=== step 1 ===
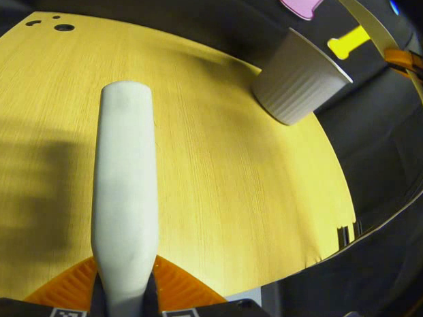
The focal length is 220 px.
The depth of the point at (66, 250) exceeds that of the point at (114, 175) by 68 mm.
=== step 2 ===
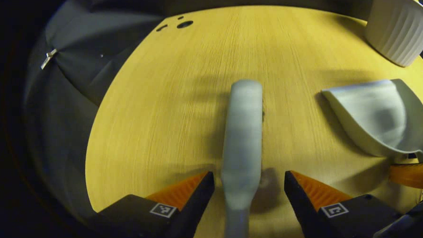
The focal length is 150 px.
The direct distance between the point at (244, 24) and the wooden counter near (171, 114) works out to 329 mm.
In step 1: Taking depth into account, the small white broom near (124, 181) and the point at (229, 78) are 599 mm apart.
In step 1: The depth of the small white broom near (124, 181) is 105 mm.
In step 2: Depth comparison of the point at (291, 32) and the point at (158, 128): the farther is the point at (291, 32).
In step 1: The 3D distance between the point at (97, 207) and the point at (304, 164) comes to 589 mm.
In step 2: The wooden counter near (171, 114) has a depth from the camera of 239 mm.
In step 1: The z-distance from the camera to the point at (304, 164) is 585 mm.
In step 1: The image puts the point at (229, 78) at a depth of 623 mm.
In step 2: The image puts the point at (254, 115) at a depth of 148 mm.
